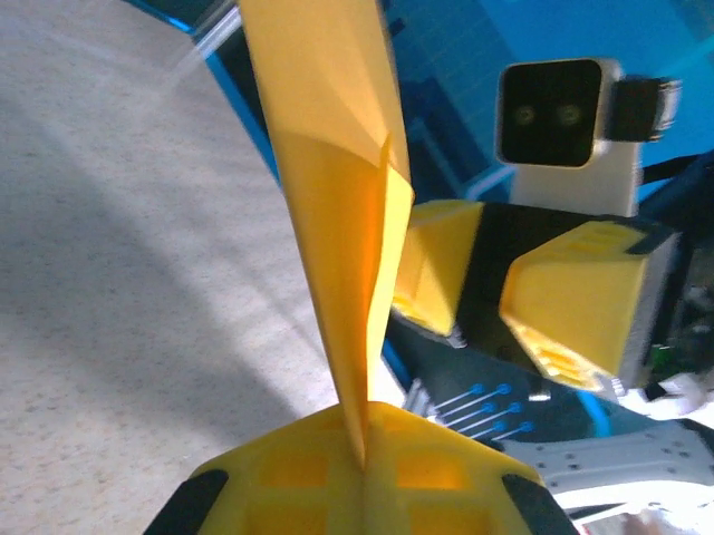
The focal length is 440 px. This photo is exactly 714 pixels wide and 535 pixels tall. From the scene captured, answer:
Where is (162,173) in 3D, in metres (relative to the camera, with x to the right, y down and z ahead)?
(-0.215, -0.104, 0.478)

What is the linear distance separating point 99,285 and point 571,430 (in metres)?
0.688

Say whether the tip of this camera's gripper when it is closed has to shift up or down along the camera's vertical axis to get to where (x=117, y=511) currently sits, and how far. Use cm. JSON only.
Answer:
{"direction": "down", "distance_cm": 11.7}

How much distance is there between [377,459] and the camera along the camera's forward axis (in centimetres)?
6.7

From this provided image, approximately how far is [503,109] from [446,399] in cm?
65.8

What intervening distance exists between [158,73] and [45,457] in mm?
511

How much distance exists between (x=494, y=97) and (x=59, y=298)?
2.076ft

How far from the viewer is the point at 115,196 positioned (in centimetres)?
40.1

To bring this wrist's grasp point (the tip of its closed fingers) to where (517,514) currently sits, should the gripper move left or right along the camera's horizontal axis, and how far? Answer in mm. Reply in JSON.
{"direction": "right", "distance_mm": 19}

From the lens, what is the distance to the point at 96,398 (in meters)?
0.290

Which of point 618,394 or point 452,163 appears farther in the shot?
point 452,163

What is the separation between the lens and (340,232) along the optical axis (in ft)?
0.263

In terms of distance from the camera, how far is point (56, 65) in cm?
42.5

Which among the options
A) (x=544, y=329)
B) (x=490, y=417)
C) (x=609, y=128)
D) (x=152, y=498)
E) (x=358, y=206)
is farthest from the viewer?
(x=490, y=417)

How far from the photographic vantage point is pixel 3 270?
11.15 inches

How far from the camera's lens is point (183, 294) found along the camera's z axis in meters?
0.408

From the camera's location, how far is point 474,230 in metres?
0.186

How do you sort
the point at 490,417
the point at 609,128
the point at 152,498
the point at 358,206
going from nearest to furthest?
1. the point at 358,206
2. the point at 609,128
3. the point at 152,498
4. the point at 490,417

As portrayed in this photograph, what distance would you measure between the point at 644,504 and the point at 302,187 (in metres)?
0.488

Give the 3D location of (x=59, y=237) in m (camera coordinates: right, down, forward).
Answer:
(-0.228, -0.022, 0.329)

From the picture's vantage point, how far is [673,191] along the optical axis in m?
0.215

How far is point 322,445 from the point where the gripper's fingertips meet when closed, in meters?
0.023

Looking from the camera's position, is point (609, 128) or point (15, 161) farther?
point (15, 161)

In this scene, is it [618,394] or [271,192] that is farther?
[271,192]

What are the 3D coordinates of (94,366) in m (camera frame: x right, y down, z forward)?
(-0.184, 0.070, 0.301)

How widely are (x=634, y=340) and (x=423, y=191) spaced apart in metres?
0.626

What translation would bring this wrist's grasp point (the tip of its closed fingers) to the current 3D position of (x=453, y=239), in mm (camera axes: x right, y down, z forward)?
(37, -45, 80)
